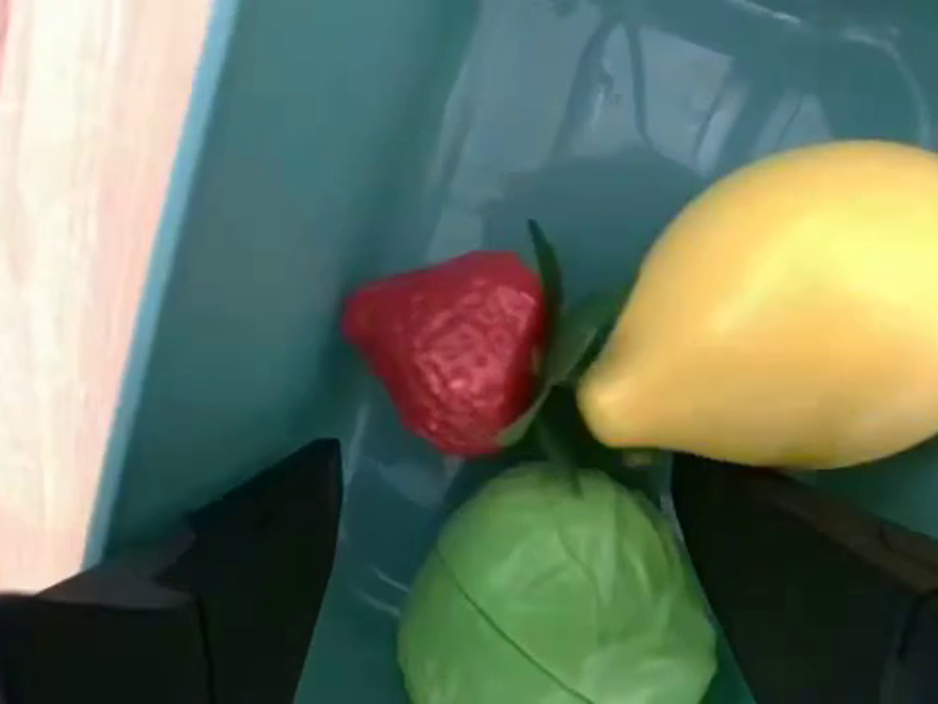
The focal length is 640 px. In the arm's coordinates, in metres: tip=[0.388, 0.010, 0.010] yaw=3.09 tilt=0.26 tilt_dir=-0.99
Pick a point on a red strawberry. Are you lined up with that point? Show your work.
Red strawberry: pixel (452, 351)
Where the gripper would land: (502, 460)
Offset right in the image: about -0.007 m
Offset up in the image: about 0.022 m
Image right, in the arm's axes = (cos(yaw), sin(yaw)) = (cos(3.09), sin(3.09)) = (-0.999, 0.052)
Image up, in the arm's axes = (-sin(yaw), cos(yaw)) = (-0.052, -0.999)
Move = offset right * image right + offset up * image up = -0.007 * (-0.999, 0.052) + 0.022 * (-0.052, -0.999) = (0.006, -0.022) m
Goal = tip + move = (0.388, 0.010) + (0.006, -0.022) = (0.394, -0.012) m
Distance to move = sqrt(0.006^2 + (-0.022)^2) = 0.023 m
Lined up (within 0.02 m)? 0.023 >= 0.02, so no
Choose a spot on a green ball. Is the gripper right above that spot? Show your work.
Green ball: pixel (550, 585)
Where the gripper would land: (502, 460)
Offset right in the image: about 0.007 m
Offset up in the image: about -0.008 m
Image right, in the arm's axes = (cos(yaw), sin(yaw)) = (cos(3.09), sin(3.09)) = (-0.999, 0.052)
Image up, in the arm's axes = (-sin(yaw), cos(yaw)) = (-0.052, -0.999)
Move = offset right * image right + offset up * image up = 0.007 * (-0.999, 0.052) + (-0.008) * (-0.052, -0.999) = (-0.007, 0.008) m
Goal = tip + move = (0.388, 0.010) + (-0.007, 0.008) = (0.381, 0.018) m
Distance to move = sqrt((-0.007)^2 + 0.008^2) = 0.011 m
Lined up (within 0.02 m)? 0.011 < 0.02, so yes
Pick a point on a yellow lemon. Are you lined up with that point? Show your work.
Yellow lemon: pixel (823, 304)
Where the gripper would land: (502, 460)
Offset right in the image: about 0.036 m
Offset up in the image: about 0.030 m
Image right, in the arm's axes = (cos(yaw), sin(yaw)) = (cos(3.09), sin(3.09)) = (-0.999, 0.052)
Image up, in the arm's axes = (-sin(yaw), cos(yaw)) = (-0.052, -0.999)
Move = offset right * image right + offset up * image up = 0.036 * (-0.999, 0.052) + 0.030 * (-0.052, -0.999) = (-0.038, -0.028) m
Goal = tip + move = (0.388, 0.010) + (-0.038, -0.028) = (0.350, -0.018) m
Distance to move = sqrt((-0.038)^2 + (-0.028)^2) = 0.047 m
Lined up (within 0.02 m)? 0.047 >= 0.02, so no
